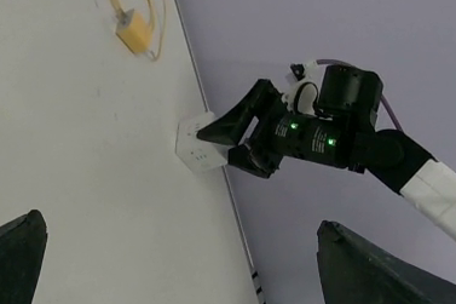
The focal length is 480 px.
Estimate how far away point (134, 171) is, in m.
0.596
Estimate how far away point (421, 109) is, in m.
0.752
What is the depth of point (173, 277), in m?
0.610
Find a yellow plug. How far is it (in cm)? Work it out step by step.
Position in the image: (134, 32)
Edge pixels: (121, 16), (148, 47)
Apparent size = sqrt((148 - 121)**2 + (47 - 16)**2) = 41 px
Real size ~ 5.4 cm
Depth = focal length * real size / apparent size = 480 * 5.4 / 41 = 63.2 cm
